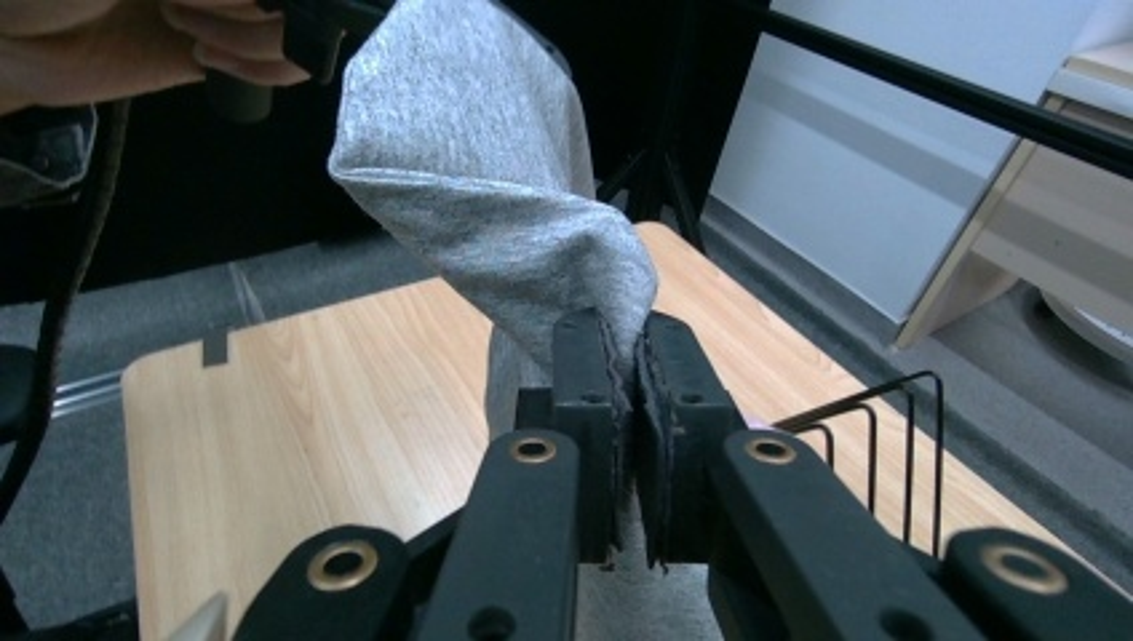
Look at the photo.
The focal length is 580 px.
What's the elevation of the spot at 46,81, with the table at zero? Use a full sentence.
Relative to the table, the height of the spot at 46,81 is 304 mm.
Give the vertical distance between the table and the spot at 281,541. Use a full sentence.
Measured up from the table, the spot at 281,541 is at 0 mm.
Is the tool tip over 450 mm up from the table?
No.
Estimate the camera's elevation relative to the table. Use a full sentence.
The lens's height over the table is 387 mm.
